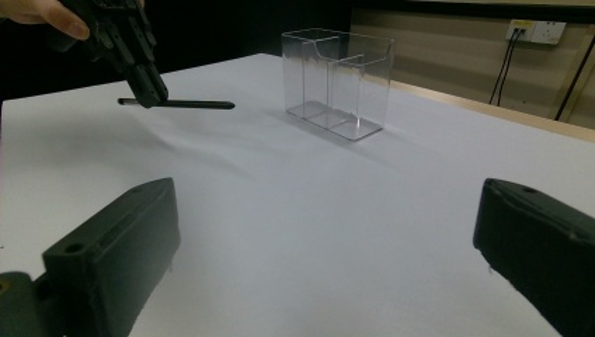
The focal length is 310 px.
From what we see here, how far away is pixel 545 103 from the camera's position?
1.236 m

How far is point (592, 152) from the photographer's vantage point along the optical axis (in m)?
0.309

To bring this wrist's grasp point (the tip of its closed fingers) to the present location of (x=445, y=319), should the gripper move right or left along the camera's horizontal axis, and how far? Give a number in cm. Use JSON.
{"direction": "right", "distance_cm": 7.1}

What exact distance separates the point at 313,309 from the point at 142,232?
0.129m

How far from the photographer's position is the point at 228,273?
195 mm

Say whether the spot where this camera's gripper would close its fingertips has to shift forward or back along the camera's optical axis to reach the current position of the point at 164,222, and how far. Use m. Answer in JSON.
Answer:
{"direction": "back", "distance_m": 0.033}

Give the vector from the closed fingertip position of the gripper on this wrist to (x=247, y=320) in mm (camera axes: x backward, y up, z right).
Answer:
(-55, -78, -36)

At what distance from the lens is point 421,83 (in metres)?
1.503

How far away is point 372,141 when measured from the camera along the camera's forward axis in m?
0.340

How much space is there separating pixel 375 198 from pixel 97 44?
0.289 meters

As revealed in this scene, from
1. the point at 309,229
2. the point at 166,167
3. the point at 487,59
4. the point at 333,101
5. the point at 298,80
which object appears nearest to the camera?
the point at 309,229

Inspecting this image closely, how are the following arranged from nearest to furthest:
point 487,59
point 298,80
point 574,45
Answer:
1. point 298,80
2. point 574,45
3. point 487,59

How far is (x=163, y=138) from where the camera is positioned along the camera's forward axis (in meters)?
0.357

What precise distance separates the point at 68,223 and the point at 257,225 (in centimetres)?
15.1

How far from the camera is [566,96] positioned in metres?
1.185

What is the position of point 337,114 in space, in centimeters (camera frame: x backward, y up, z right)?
(-34.0, 6.0, 4.5)

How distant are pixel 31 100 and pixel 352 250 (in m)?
0.562

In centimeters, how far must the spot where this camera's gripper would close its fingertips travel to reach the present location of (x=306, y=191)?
15.2

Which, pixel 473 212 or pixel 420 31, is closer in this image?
pixel 473 212

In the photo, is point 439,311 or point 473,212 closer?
point 439,311

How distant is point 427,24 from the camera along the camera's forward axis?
1.386m

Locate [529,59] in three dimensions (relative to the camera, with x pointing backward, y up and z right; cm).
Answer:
(-120.8, 43.3, 92.8)

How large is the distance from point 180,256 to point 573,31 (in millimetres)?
1500

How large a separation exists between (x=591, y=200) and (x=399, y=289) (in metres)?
0.194

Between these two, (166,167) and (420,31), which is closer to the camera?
(166,167)

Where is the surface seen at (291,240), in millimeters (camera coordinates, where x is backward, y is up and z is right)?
(-216, -52, -4)

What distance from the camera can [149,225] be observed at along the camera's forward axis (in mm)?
73
